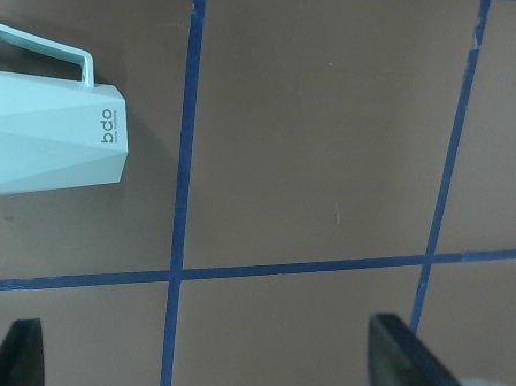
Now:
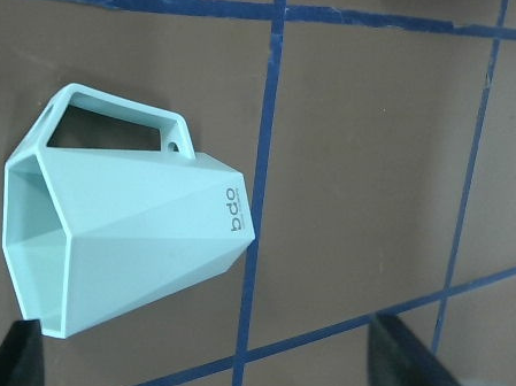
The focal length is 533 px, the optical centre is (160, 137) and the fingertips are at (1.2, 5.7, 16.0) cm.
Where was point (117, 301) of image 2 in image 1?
out of view
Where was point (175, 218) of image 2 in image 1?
[45, 124]
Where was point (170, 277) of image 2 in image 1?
[40, 169]
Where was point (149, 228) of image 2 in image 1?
[18, 127]
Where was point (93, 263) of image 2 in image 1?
out of view
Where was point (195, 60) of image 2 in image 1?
[116, 10]
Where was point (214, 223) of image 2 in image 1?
[84, 133]
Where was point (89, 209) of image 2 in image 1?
out of view
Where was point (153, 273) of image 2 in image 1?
[23, 163]
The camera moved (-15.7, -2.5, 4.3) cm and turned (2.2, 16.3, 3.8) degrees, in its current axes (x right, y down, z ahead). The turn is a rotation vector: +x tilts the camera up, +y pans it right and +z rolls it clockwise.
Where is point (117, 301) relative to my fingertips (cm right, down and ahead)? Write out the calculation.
In image 1: out of view, so can't triangulate
Estimated depth ≈ 22.2 cm
Right of the camera = (x - centre x) · depth / focal length = (117 - 160) · 22.2 / 533 = -1.8 cm
Down from the camera = (y - centre y) · depth / focal length = (301 - 137) · 22.2 / 533 = 6.8 cm
From the fingertips = (right, down, depth) - fingertips = (-1.8, 6.8, 22.2) - (1.2, 5.7, 16.0) = (-3.0, 1.1, 6.2) cm
Is that point where the fingertips would close? no
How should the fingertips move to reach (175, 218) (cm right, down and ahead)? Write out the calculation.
In image 1: (45, 124)
Lens distortion: small
Corrected for the turn = (45, 124) rotated by (-2.2, -16.3, -3.8) degrees = (-129, 158)
Parallax in x = -129 - 175 = -304 px
Pixels from centre = -129 - 160 = -289 px
Depth = (focal length · move right - pixels from centre · move ahead) / parallax = (533 · (-15.7) - (-289) · 4.3) / (-304) = (-8368.1 - (-1242.7)) / (-304) = -7125.4 / (-304) = 23.4 cm
Right of the camera = (x - centre x) · depth / focal length = (175 - 160) · 23.4 / 533 = 0.7 cm
Down from the camera = (y - centre y) · depth / focal length = (218 - 137) · 23.4 / 533 = 3.6 cm
From the fingertips = (right, down, depth) - fingertips = (0.7, 3.6, 23.4) - (1.2, 5.7, 16.0) = (-0.5, -2.1, 7.4) cm
Is that point where the fingertips would close? no
